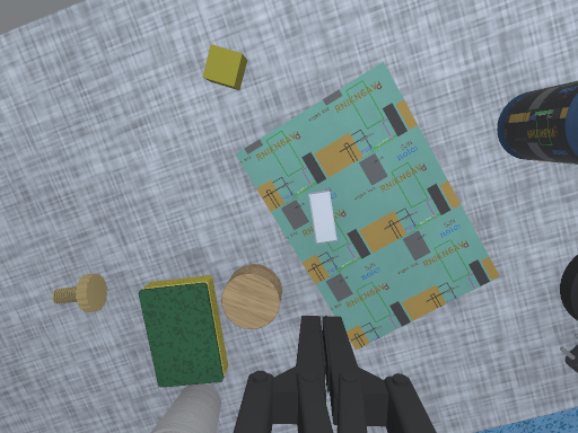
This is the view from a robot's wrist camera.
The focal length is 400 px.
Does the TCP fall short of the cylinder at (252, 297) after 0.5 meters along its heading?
no
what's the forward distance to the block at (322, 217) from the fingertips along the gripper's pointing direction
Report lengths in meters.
0.19 meters
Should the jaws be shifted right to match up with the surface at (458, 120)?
yes
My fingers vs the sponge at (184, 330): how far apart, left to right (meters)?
left 0.12 meters
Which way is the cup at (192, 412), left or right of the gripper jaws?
left
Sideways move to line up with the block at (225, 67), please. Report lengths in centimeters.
left 8 centimeters
